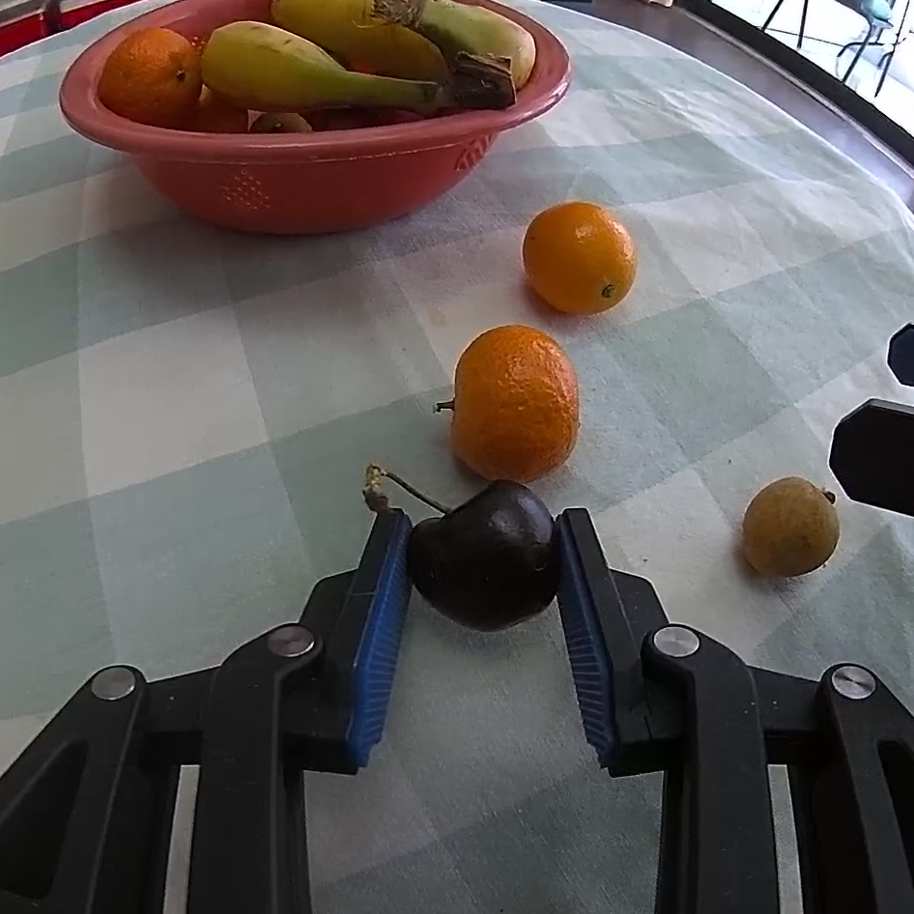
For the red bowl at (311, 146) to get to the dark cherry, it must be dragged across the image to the right.
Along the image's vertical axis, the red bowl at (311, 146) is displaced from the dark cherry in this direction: up.
